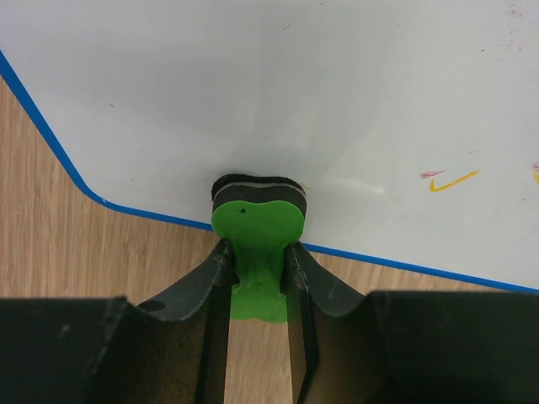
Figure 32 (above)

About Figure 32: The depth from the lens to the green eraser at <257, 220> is 12.6 cm.
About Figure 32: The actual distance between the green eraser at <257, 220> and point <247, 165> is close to 2.9 cm.
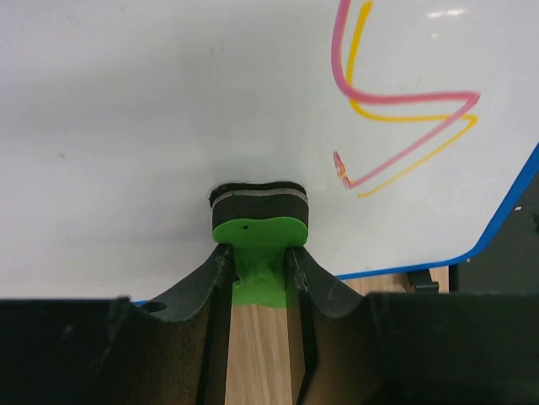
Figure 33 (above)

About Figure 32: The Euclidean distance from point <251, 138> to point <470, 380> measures 11.5 cm.
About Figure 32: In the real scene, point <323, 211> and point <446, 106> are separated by 6.8 cm, point to point.
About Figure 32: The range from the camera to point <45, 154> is 20.0 cm.
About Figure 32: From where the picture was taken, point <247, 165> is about 14.3 cm away.
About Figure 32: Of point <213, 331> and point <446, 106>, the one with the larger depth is point <446, 106>.
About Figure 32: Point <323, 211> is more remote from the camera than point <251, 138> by 2.3 cm.
